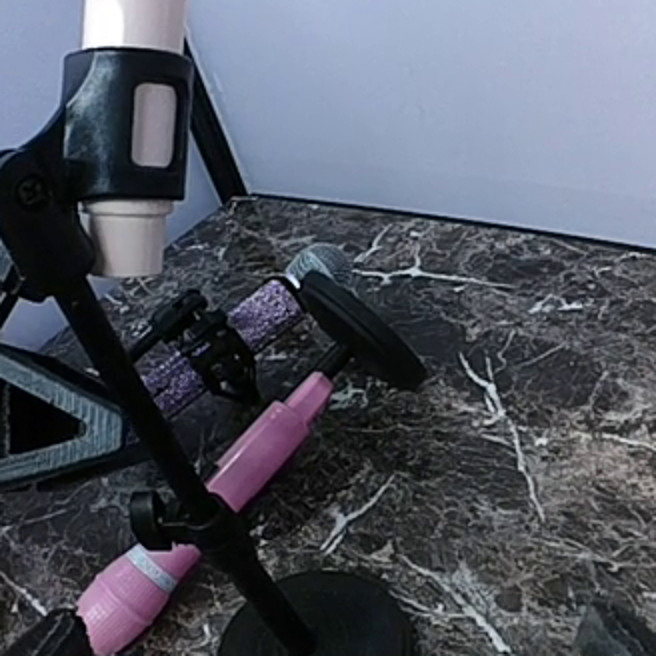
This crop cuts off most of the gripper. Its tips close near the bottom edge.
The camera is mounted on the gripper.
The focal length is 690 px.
To line the gripper up with the pink microphone at x=127, y=593, it needs to move 127 millimetres to the left.
The approach depth from the fingertips to the pink microphone at x=127, y=593 is about 202 millimetres.
